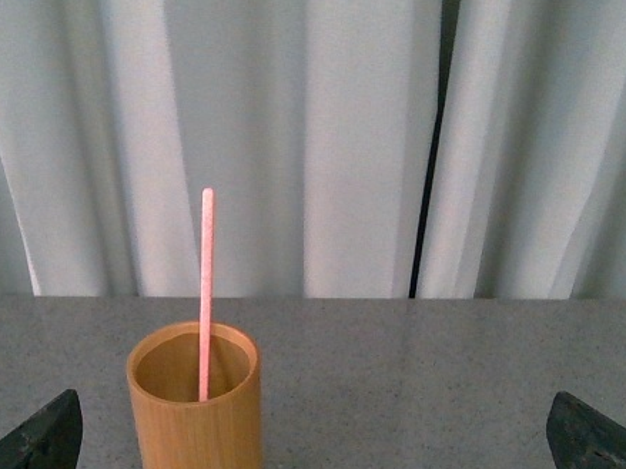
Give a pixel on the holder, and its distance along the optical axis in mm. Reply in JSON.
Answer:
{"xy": [196, 451], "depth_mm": 315}

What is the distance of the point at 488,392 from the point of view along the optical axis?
1.695ft

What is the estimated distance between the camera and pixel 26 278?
64.7cm

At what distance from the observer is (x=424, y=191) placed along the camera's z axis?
643 mm

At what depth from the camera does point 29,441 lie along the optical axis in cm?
7.7

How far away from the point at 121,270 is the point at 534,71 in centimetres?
49.4

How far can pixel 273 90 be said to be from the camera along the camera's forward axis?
0.580 m

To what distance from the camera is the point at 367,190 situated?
0.592m

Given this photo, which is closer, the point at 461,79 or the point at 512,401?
the point at 512,401

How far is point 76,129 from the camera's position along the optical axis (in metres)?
0.567

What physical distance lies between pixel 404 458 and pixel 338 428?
58 mm

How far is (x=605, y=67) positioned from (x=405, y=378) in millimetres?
333

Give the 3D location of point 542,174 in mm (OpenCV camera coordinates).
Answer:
(238, -61, 622)

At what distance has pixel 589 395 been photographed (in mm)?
521

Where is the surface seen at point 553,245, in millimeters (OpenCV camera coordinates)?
(259, 14, 639)

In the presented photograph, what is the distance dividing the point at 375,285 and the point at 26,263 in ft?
1.319

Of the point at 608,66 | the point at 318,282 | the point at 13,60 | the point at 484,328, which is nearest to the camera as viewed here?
the point at 13,60

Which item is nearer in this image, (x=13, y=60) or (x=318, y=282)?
(x=13, y=60)
